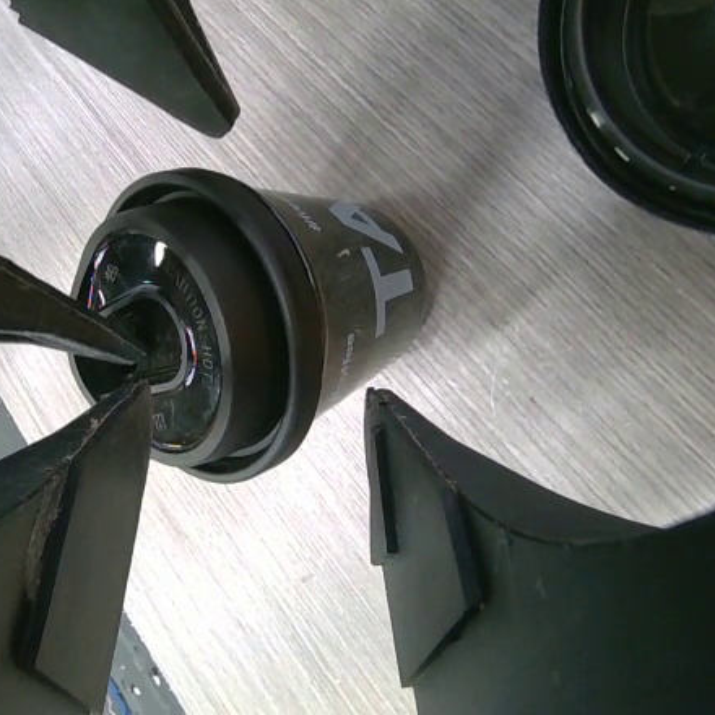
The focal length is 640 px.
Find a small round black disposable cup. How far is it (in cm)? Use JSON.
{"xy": [307, 283], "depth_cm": 15.6}
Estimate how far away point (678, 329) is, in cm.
18.8
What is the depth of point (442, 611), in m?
0.08
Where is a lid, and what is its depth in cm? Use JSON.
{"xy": [662, 25], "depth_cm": 12.9}
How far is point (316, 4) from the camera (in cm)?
24.5
